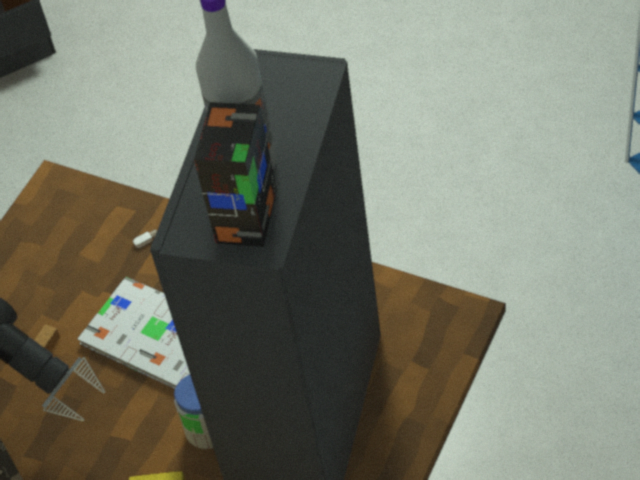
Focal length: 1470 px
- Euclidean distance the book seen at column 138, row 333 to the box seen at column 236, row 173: 92cm
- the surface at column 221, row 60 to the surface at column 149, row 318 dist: 95cm
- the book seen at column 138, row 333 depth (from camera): 260cm
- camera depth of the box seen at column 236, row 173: 173cm
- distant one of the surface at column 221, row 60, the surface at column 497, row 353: the surface at column 497, row 353
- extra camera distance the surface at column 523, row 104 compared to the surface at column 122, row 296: 118cm
